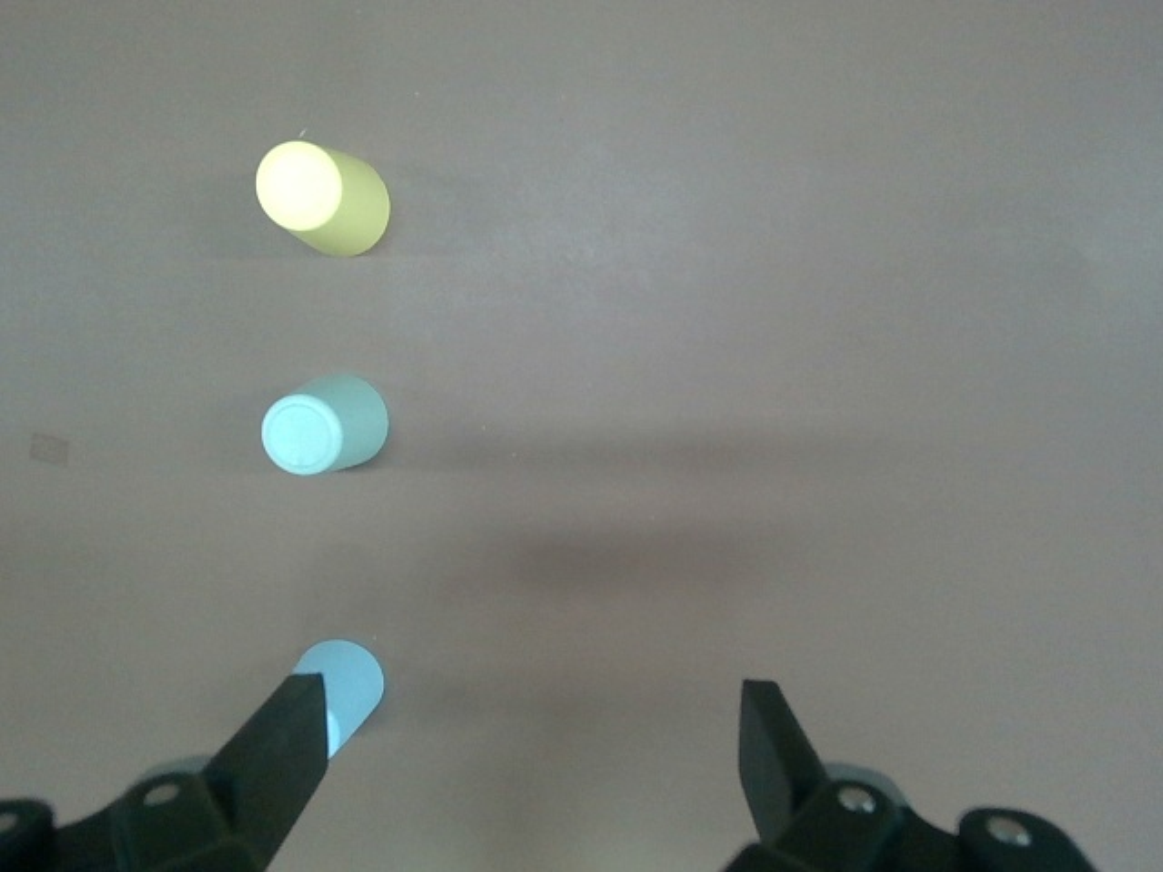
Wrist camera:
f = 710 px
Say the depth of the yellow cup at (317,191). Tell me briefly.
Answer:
Roughly 45.4 centimetres.
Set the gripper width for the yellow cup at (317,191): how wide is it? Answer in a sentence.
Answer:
I'd put it at 6.5 centimetres.
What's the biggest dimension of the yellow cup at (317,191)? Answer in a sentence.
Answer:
My estimate is 9.8 centimetres.
